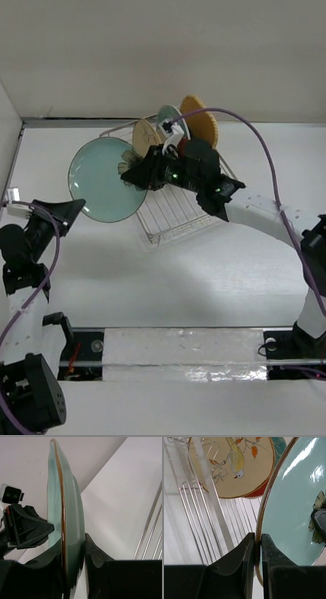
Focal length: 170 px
Operator: Give me the depth of the spot at column 164, row 505. Give it in meters. Tell me briefly.
Robot: About 0.332 metres from the camera.
Operator: Give me the depth of the beige floral plate at column 233, row 455. Give it in meters. Tell me briefly.
Robot: 0.391 metres.
Operator: Compute the depth of the spot at column 318, row 451 in camera coordinates. Give it in meters. Tell me briefly.
Robot: About 0.179 metres.
Operator: Please verify whether the lens is less than 0.3 metres from the spot at column 299, row 548. (Y/N)
Robot: Y
Operator: Looking at this photo, what's the depth of the spot at column 299, row 537 (meters)? Answer in a sentence.
Robot: I'd say 0.217 metres.
Operator: Does the camera see the spot at column 176, row 483 from a shorter distance than the spot at column 167, row 587? (Y/N)
Robot: N
